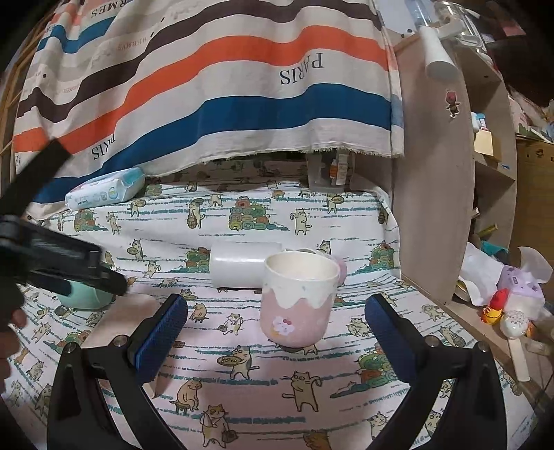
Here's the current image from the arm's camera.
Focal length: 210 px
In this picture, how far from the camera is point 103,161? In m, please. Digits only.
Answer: 0.403
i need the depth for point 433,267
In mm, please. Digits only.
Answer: 295
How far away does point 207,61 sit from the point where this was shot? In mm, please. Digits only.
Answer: 283
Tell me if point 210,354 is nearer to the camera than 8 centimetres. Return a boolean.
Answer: false
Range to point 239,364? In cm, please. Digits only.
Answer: 19.1
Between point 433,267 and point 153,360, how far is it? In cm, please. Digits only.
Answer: 39.6
